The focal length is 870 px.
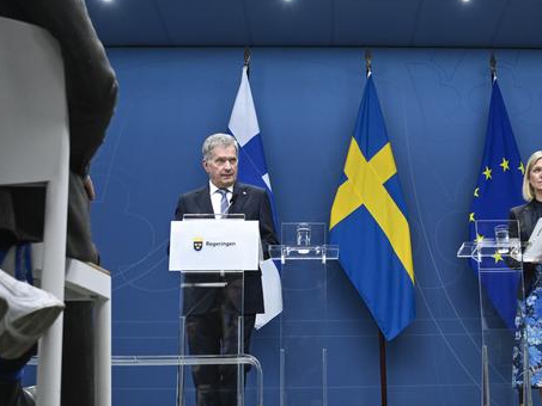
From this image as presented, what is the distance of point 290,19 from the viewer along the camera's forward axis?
596 cm

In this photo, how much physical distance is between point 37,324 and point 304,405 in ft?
10.7

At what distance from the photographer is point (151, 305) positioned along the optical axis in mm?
5874

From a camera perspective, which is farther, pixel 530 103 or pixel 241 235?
pixel 530 103

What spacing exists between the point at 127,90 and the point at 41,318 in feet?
17.2

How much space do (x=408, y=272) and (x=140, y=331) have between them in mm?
1792

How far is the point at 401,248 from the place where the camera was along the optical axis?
5.70m

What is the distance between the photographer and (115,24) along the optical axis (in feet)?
19.9

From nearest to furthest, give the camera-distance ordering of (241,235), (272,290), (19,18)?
(19,18) → (241,235) → (272,290)

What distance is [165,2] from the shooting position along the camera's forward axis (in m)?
5.79

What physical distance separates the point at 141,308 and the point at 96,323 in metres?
4.13

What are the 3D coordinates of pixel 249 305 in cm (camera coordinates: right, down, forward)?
(-10, 48, 412)

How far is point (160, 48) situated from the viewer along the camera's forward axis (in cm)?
639

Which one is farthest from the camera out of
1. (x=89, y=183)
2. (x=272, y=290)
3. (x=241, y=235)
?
(x=272, y=290)

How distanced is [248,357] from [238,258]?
0.51 m

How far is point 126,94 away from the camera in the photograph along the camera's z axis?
248 inches

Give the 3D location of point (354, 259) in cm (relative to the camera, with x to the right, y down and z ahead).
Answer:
(55, 38, 571)

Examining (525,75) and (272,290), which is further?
(525,75)

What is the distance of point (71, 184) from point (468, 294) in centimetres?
441

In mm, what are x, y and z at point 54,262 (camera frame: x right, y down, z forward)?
(-343, 94, 1433)

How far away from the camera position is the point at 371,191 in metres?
5.83

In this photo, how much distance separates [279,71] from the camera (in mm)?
6275

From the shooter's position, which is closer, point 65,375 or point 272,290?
point 65,375
